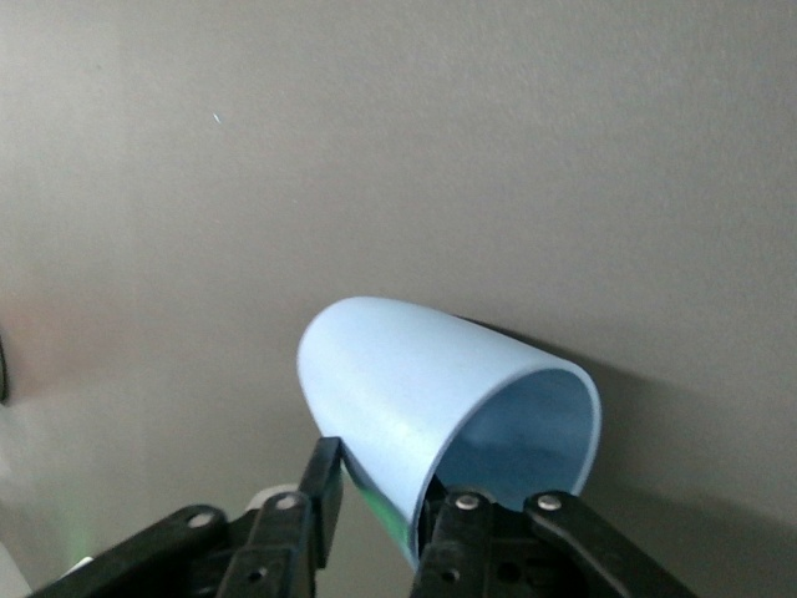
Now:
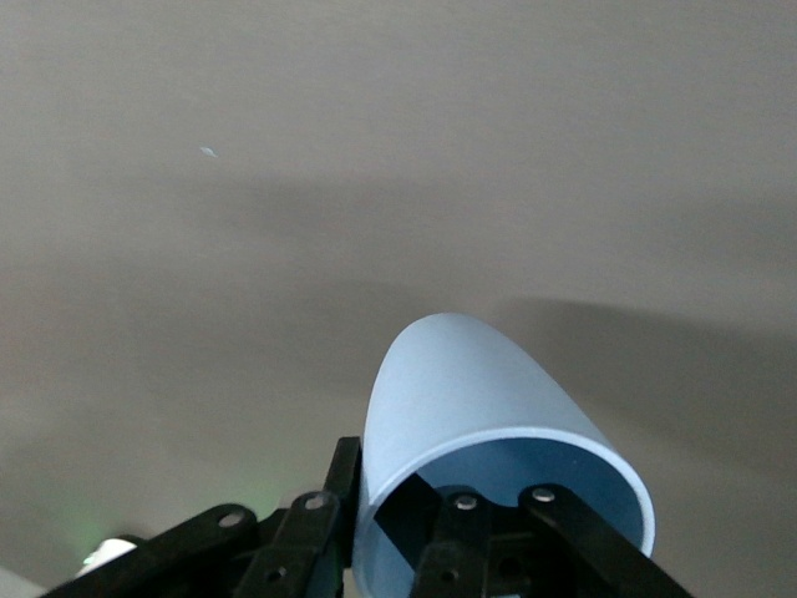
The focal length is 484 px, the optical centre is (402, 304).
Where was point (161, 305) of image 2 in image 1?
[165, 285]
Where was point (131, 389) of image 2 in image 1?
[132, 378]
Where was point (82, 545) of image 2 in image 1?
[74, 557]
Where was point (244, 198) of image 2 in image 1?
[239, 164]
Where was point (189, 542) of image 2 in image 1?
on the gripper
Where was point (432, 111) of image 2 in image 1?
[406, 44]
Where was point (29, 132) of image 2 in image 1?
[107, 118]
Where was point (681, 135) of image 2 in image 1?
[697, 22]
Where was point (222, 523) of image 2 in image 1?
on the gripper
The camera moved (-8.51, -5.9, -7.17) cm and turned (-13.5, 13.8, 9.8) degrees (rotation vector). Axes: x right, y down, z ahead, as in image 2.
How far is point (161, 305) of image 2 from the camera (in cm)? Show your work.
Match in image 1: (165, 285)
Lens distortion: small
Without the rotation = (165, 285) rotated by (13.5, -13.8, -9.8) degrees = (-24, 215)
Shift in x = -24 - 161 = -185 px
Pixels from centre = -24 - 402 = -426 px
Depth = (focal length × move right - pixels from centre × move ahead) / shift = (484 × (-8.51) - (-426) × (-7.17)) / (-185) = (-4118.84 - 3054.42) / (-185) = -7173.26 / (-185) = 38.8 cm
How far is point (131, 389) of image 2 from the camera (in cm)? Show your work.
Match in image 1: (132, 378)
Lens distortion: small
Without the rotation = (132, 378) rotated by (13.5, -13.8, -9.8) degrees = (-29, 330)
Shift in x = -29 - 131 = -160 px
Pixels from centre = -29 - 402 = -431 px
Depth = (focal length × move right - pixels from centre × move ahead) / shift = (484 × (-8.51) - (-431) × (-7.17)) / (-160) = (-4118.84 - 3090.27) / (-160) = -7209.11 / (-160) = 45.1 cm
